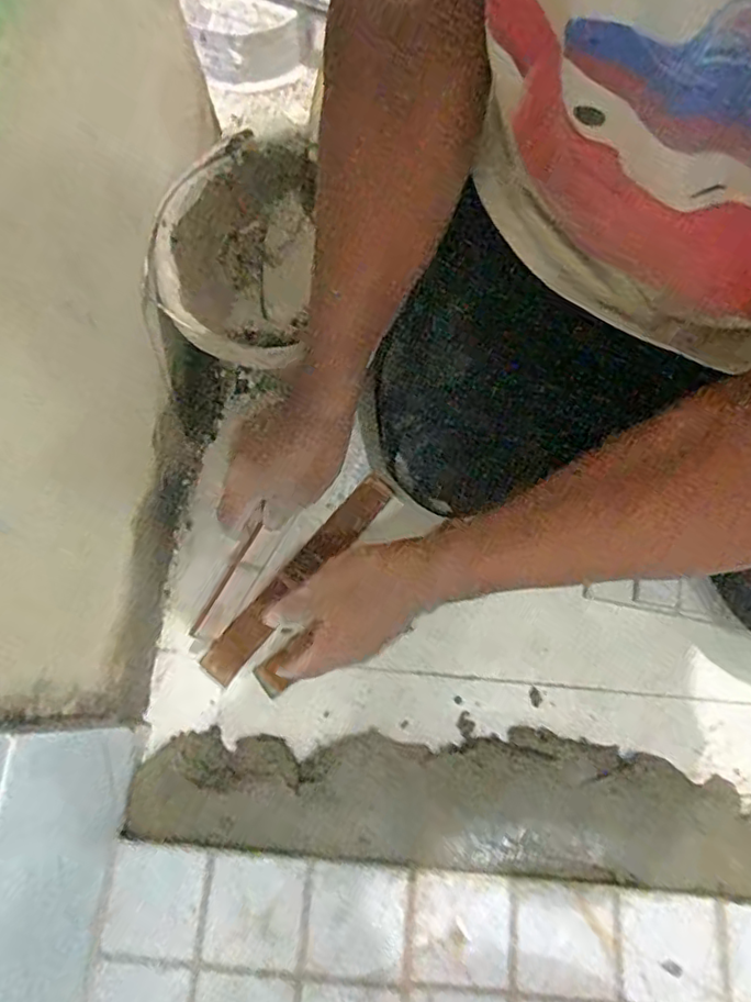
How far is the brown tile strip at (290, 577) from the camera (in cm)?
63.5
